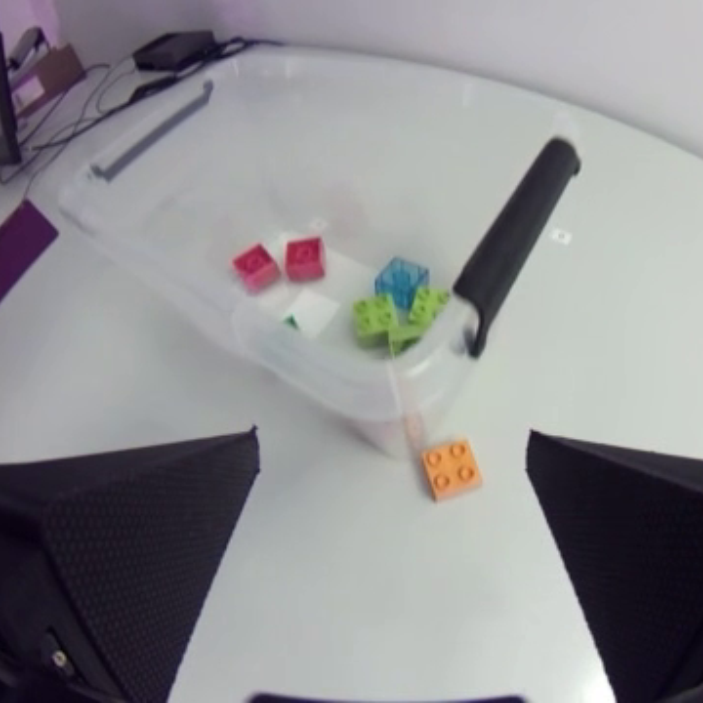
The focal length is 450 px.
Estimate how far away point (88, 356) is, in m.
0.371
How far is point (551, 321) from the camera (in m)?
0.344
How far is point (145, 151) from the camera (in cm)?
27.2
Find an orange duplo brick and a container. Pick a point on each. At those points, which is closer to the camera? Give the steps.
Orange duplo brick: at (452, 471), depth ~ 26.8 cm
Container: at (330, 147), depth ~ 32.0 cm
Depths: 26.8 < 32.0
Answer: orange duplo brick
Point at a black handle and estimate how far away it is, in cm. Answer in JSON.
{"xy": [496, 262], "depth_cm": 14.5}
